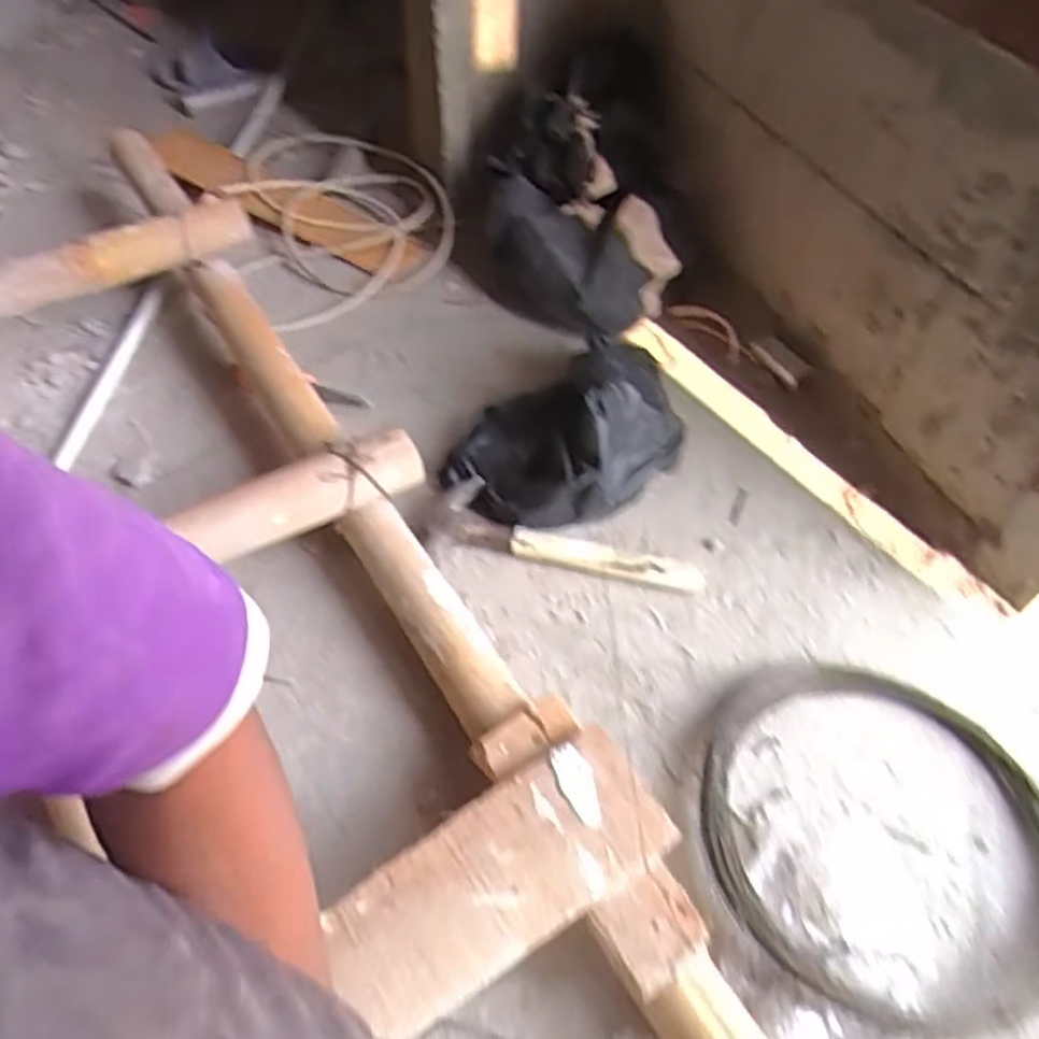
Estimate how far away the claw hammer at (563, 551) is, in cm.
81.6
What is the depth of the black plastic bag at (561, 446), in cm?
83.4
